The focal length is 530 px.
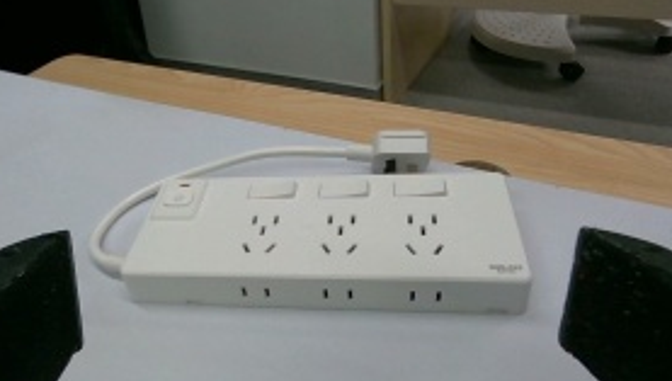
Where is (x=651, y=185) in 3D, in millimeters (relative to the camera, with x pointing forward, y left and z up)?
(378, -208, 3)

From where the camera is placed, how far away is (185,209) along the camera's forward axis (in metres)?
0.314

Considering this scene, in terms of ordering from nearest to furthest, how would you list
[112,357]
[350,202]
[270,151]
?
[112,357], [350,202], [270,151]

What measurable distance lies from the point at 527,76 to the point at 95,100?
61.87 inches

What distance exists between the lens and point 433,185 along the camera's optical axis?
31.5cm

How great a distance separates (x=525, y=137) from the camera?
435 mm

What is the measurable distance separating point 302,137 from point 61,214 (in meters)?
0.190

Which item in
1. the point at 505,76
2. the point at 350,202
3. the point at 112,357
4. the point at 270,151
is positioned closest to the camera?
the point at 112,357

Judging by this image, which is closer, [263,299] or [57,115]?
[263,299]

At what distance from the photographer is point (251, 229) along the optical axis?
0.976 feet

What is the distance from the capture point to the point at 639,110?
158.7 cm

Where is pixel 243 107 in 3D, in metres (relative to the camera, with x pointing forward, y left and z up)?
(0.509, 0.090, 0.080)

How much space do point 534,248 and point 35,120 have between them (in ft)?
1.482

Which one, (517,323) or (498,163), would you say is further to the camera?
(498,163)

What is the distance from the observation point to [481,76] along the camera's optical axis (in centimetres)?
182.5

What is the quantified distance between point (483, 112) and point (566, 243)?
1.394m

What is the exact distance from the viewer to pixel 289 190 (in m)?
0.321

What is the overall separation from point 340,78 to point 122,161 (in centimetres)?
131.7

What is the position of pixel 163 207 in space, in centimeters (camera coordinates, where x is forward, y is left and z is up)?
(31.8, 10.7, -1.0)

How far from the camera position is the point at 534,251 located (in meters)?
0.307

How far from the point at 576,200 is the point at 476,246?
0.099 metres

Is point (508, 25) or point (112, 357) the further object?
point (508, 25)

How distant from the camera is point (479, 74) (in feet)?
6.029
